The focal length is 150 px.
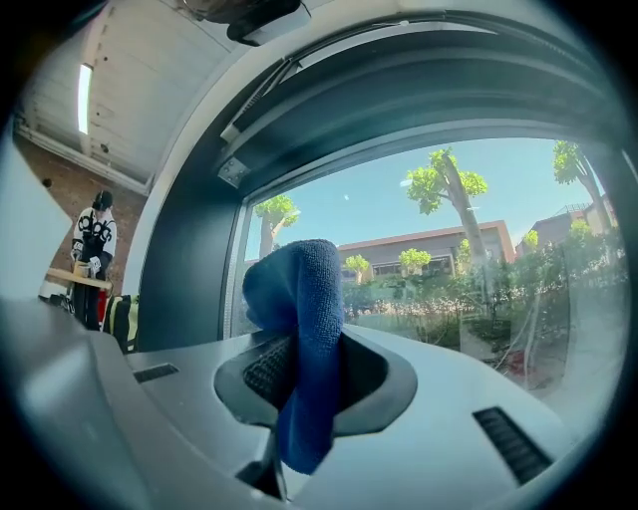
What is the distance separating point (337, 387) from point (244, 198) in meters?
0.299

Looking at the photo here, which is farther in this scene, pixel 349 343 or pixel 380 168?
pixel 380 168

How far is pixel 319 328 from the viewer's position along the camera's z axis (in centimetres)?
8.0

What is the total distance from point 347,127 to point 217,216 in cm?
22.6

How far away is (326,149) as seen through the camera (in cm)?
17.3

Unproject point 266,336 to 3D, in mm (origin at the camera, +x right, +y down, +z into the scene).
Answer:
(-32, 50, 80)

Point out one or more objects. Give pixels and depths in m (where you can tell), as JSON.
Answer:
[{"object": "blue cloth", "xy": [301, 328], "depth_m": 0.085}, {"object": "person", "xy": [93, 249]}, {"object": "window glass", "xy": [449, 260]}]

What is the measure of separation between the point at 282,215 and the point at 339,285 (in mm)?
180

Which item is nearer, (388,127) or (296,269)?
(296,269)

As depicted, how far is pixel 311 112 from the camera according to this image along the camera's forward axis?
13.2 centimetres

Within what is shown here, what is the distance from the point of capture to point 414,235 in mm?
156

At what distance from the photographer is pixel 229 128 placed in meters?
0.191

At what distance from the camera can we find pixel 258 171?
22.0cm

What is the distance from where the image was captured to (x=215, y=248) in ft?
0.677

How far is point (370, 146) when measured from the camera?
16.1cm

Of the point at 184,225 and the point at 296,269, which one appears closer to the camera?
the point at 296,269

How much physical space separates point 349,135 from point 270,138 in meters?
0.100

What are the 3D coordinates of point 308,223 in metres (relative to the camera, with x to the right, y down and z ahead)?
(-0.018, -0.041, 0.215)
